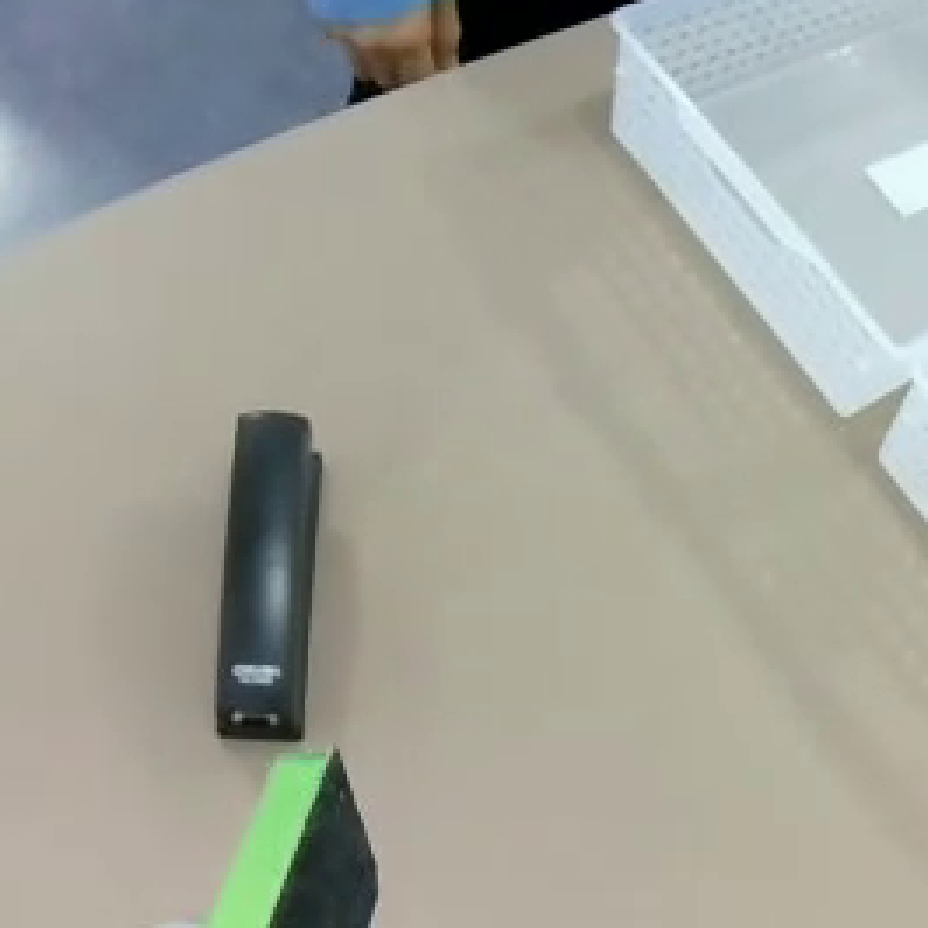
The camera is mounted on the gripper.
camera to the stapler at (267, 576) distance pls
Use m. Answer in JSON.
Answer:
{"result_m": 0.436}
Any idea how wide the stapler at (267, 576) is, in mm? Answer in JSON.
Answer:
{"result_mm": 33}
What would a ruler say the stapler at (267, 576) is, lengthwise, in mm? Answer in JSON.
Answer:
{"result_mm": 121}
